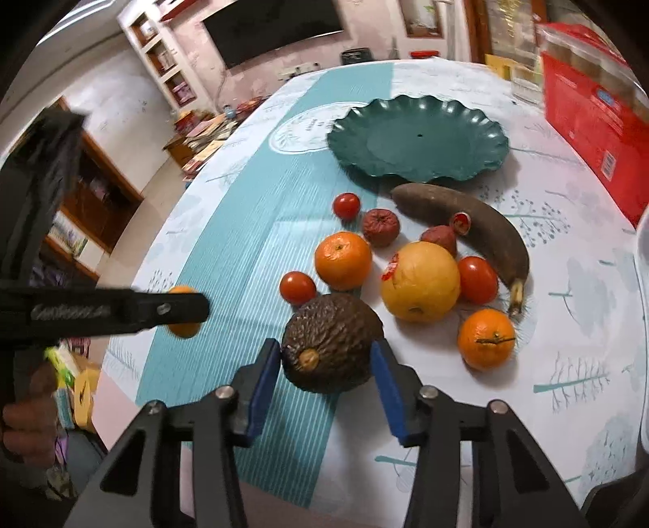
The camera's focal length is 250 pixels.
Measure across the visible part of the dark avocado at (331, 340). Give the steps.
Actual size ≈ 5.4 cm
Edge pixels: (315, 392), (346, 293)
Apparent size = √((346 - 315)² + (392 - 293)²) = 104 px
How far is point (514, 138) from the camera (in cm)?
24.1
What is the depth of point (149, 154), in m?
2.478
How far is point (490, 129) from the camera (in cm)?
23.3
